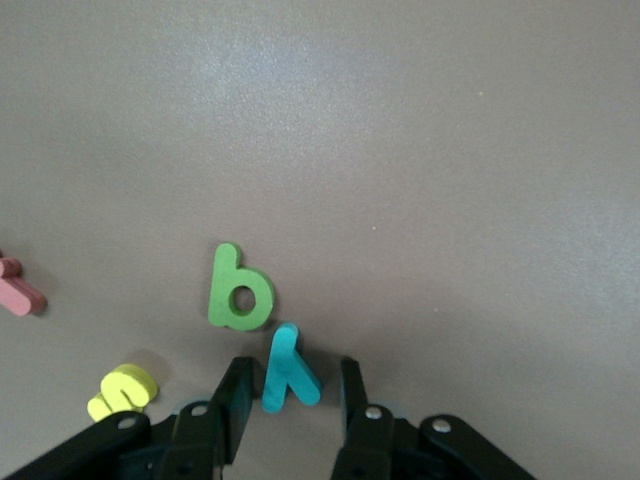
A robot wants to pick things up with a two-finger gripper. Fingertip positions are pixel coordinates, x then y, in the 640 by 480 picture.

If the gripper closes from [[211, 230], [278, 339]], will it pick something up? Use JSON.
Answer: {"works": false, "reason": "blocked"}

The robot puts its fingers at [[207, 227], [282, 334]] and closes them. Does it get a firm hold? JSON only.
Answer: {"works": false, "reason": "blocked"}

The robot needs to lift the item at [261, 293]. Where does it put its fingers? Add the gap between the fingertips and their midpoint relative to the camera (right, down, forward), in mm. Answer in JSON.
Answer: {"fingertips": [[187, 281], [303, 290]], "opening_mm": 47, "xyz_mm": [-31, 17, 154]}

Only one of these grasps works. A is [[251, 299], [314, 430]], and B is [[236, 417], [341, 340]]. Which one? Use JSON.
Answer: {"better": "B", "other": "slips"}

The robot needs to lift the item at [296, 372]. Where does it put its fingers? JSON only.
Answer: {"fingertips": [[215, 390], [352, 339]]}

